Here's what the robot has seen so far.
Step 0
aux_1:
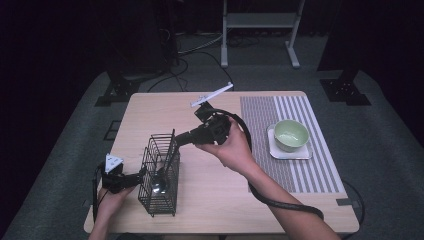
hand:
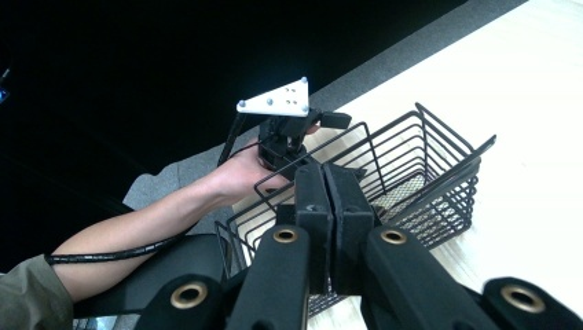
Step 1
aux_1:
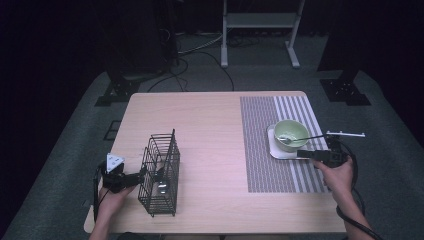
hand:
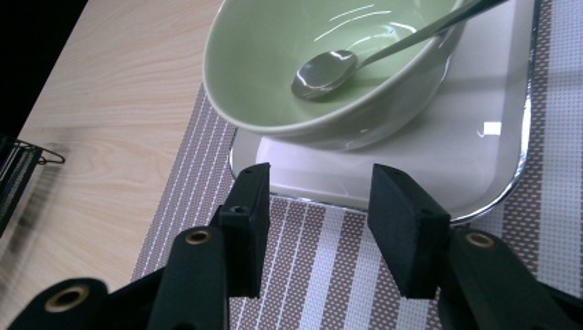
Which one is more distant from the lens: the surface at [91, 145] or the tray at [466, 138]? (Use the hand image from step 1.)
The surface at [91, 145].
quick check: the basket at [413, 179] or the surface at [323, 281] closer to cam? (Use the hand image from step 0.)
The surface at [323, 281].
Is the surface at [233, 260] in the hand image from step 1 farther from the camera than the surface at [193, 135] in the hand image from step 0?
No.
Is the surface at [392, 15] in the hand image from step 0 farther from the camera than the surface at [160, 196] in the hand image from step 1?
Yes.
